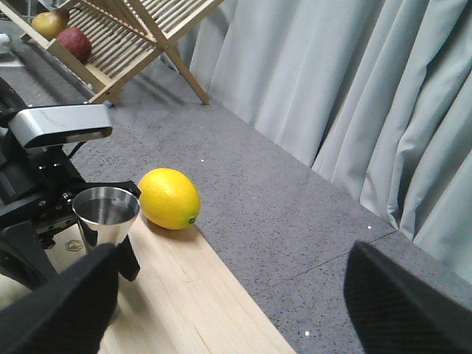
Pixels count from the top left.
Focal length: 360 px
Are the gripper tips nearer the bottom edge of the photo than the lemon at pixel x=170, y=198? Yes.
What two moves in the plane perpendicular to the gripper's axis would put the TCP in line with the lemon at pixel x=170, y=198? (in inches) Move 2.8 inches to the left and 3.9 inches down.
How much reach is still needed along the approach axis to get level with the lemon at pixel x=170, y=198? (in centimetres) Something like 26.4 centimetres.
